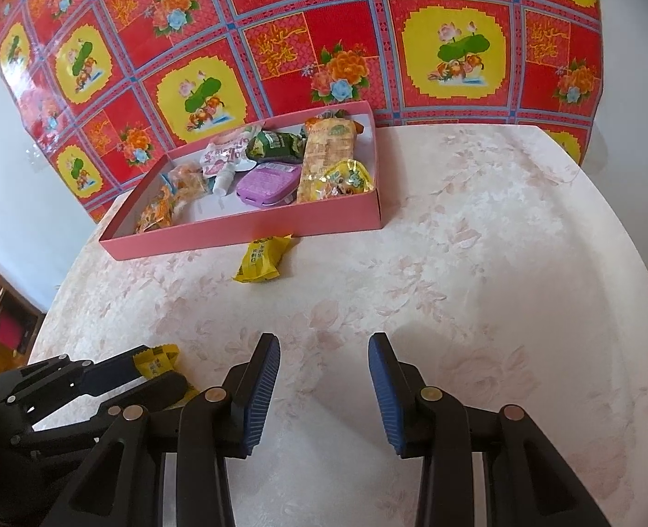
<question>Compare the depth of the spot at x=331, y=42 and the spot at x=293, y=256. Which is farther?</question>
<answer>The spot at x=331, y=42</answer>
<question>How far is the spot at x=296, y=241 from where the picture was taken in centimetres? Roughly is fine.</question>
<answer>20 cm</answer>
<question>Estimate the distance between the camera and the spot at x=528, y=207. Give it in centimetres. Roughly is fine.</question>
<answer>16 cm</answer>
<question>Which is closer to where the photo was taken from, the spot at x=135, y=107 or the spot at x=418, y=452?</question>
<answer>The spot at x=418, y=452</answer>
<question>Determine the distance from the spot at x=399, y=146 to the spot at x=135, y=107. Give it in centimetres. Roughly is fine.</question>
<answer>33 cm</answer>
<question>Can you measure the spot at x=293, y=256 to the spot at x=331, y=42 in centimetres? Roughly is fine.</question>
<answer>22 cm</answer>
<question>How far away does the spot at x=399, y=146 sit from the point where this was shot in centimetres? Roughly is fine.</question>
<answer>25 cm</answer>
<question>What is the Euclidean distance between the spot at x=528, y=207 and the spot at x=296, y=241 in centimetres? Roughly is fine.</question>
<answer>17 cm</answer>
